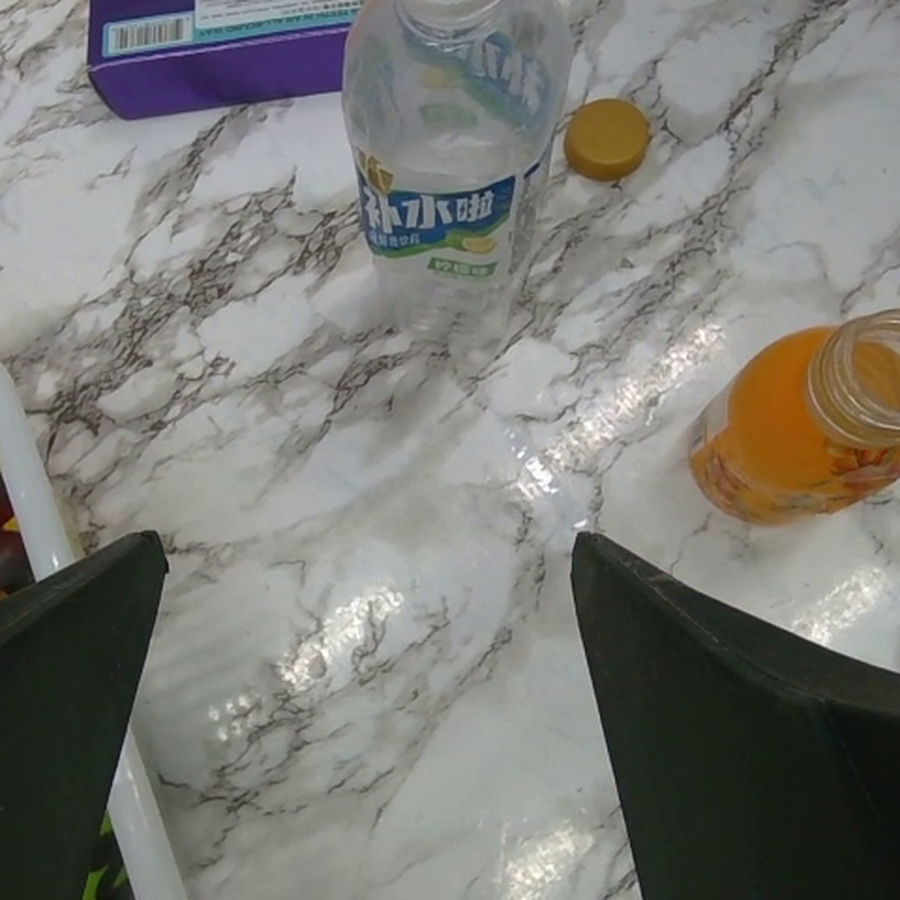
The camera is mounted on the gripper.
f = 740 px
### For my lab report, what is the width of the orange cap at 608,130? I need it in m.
0.039 m

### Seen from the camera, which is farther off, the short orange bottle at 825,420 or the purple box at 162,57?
The purple box

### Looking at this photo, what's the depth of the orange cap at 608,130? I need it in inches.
14.1 in

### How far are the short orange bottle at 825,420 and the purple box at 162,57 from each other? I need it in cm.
33.8 cm

